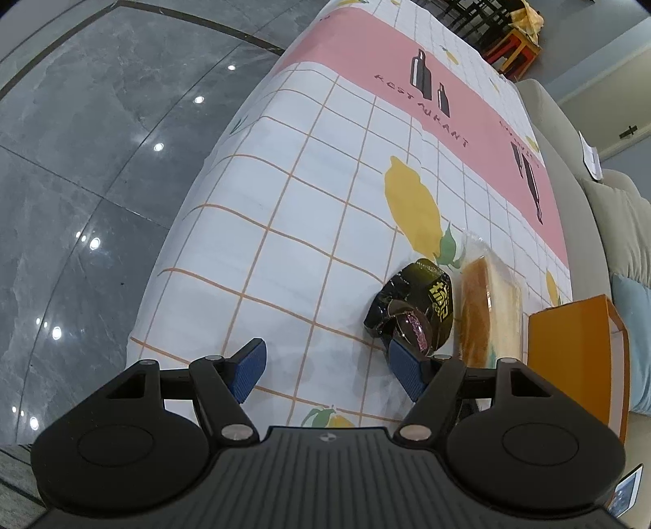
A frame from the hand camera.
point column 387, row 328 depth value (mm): 195
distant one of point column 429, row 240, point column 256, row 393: point column 429, row 240
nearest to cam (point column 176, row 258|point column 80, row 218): point column 176, row 258
